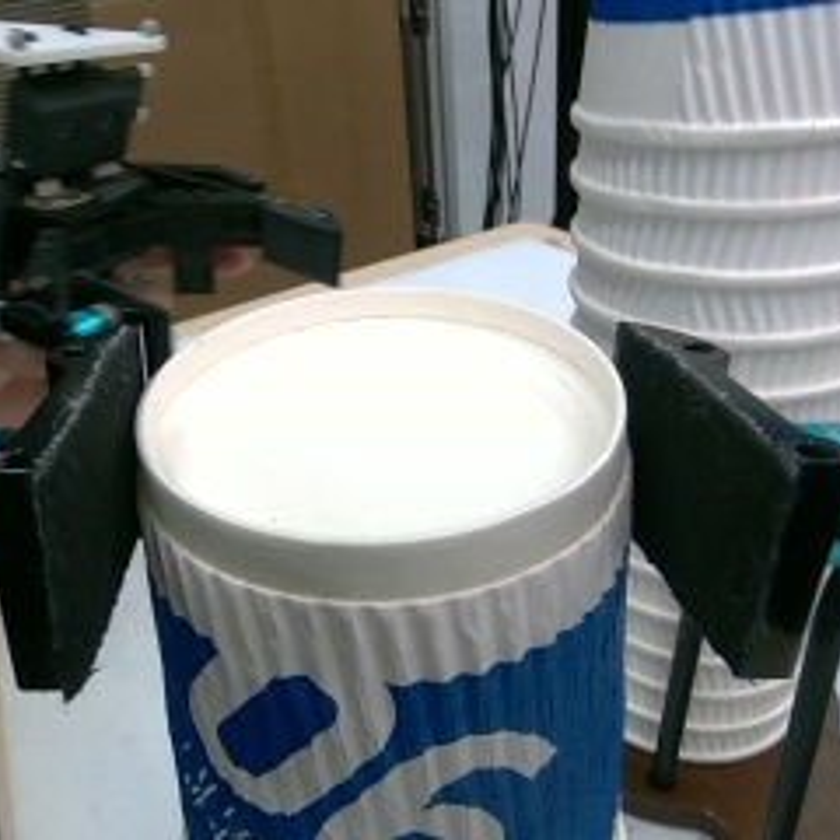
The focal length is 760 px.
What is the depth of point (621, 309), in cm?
18.7
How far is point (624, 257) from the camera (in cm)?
17.9
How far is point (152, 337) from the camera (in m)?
0.22
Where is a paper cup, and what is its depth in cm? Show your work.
Pixel: (383, 446)
Edge pixels: (152, 563), (621, 563)
Size in the image = 621 - 152 = 469 px
Real size ≈ 5.2 cm
Distance = focal length × real size / size in the image = 760 × 5.2 / 469 = 8.4 cm
